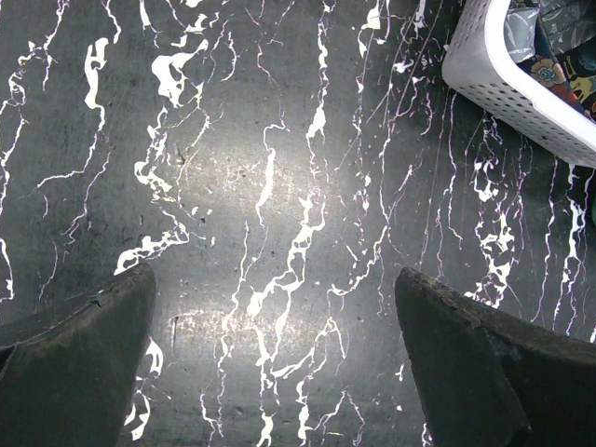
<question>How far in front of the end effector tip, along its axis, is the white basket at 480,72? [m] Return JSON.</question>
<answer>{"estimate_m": 0.206}</answer>
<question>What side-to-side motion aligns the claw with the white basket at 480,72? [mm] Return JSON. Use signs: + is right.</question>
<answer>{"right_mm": 156}</answer>
